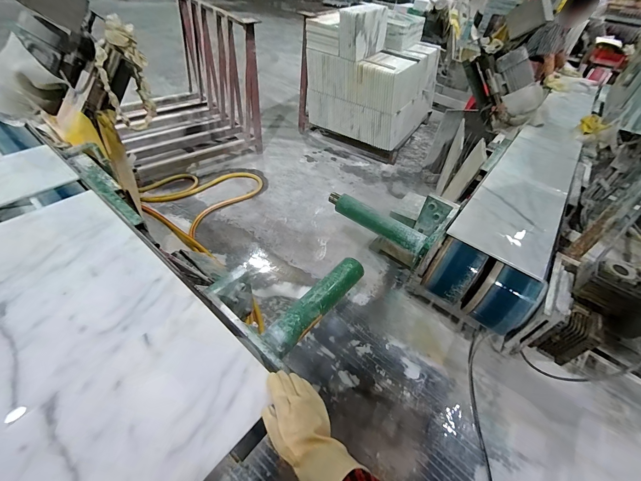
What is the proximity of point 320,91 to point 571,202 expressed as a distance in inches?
79.62

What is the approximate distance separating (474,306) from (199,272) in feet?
3.272

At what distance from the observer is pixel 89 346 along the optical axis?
0.598 metres

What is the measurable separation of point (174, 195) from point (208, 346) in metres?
1.769

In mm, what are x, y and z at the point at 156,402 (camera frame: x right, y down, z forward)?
(-311, 306, 545)

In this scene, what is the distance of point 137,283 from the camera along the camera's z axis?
72.0 cm

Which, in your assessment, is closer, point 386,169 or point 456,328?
point 456,328

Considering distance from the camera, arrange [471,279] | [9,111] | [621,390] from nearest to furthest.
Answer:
[471,279], [9,111], [621,390]

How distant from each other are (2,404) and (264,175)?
207.1cm

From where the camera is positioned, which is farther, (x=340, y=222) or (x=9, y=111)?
(x=340, y=222)

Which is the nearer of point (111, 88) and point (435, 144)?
point (111, 88)

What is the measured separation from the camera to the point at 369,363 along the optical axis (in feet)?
4.614

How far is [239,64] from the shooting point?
2172 mm

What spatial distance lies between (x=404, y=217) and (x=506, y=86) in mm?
998

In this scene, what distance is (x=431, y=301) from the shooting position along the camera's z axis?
5.502 feet

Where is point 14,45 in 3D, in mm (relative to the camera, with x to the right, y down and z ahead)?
(-1148, -733, 1082)

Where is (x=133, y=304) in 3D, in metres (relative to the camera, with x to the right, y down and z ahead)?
(-0.442, 0.150, 0.681)

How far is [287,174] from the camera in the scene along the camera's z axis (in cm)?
243.3

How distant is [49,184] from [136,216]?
13.42 inches

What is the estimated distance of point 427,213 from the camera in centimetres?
124.0

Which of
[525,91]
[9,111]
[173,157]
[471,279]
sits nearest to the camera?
[471,279]

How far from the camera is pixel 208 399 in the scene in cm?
55.5

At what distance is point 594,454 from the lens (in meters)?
1.240
